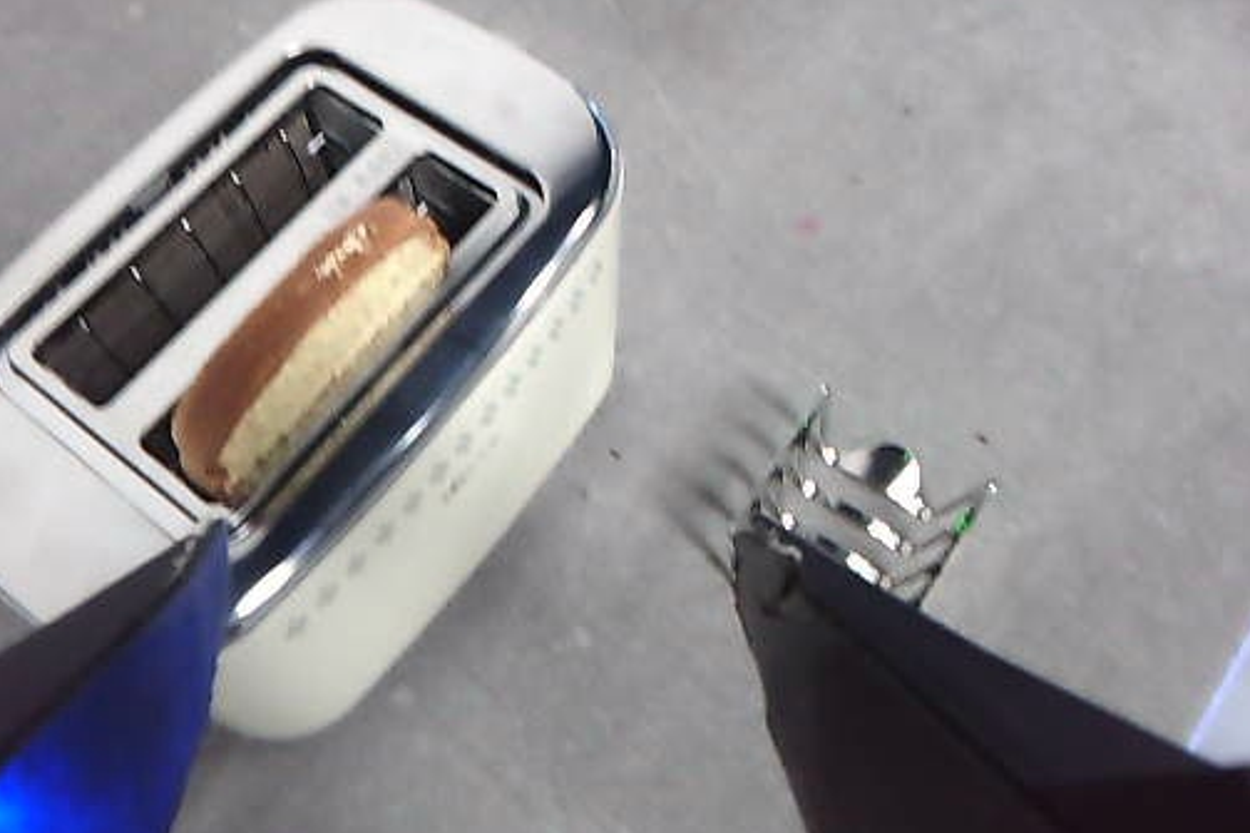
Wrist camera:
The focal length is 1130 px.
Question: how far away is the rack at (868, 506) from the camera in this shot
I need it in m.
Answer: Roughly 0.503 m from the viewpoint.

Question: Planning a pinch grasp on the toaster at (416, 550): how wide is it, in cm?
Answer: roughly 23.2 cm

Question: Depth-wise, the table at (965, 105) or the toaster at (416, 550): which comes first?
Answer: That's the toaster.

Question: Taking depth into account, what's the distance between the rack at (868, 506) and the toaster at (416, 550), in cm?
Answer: About 21.8 cm.

